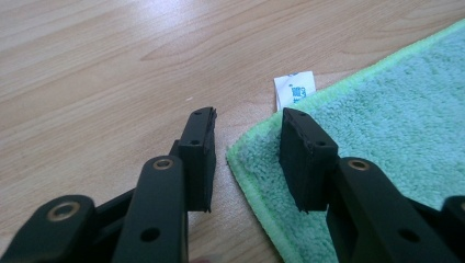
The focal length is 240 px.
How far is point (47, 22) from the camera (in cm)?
14.4
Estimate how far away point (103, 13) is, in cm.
14.7
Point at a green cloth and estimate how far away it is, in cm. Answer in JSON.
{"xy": [389, 114], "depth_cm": 11.4}
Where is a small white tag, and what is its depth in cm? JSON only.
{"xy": [294, 84], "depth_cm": 12.7}
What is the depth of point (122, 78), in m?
0.127
